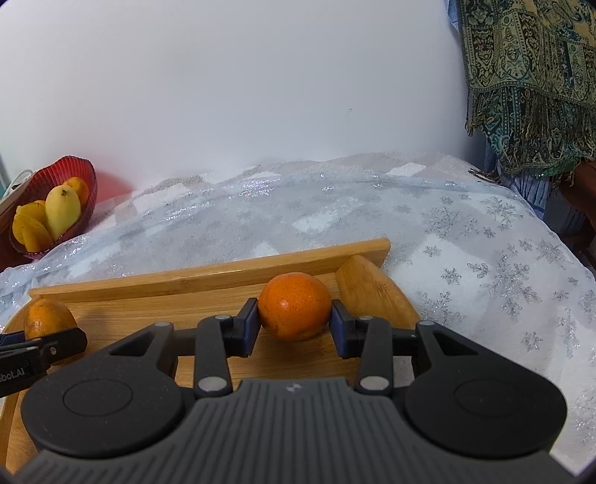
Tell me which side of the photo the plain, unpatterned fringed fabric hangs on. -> The fringed fabric hangs on the right, but it is covered in an ornate pattern rather than plain.
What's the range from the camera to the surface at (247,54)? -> I'd say 15.2 inches.
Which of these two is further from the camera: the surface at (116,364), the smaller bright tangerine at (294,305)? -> The smaller bright tangerine at (294,305) is further away.
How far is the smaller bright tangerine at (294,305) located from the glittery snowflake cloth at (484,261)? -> They're about 7.5 inches apart.
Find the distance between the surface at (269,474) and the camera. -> Close to 1.3 inches.
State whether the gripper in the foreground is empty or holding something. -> The gripper is holding a round orange fruit between its jaws.
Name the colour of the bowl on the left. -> The bowl is red.
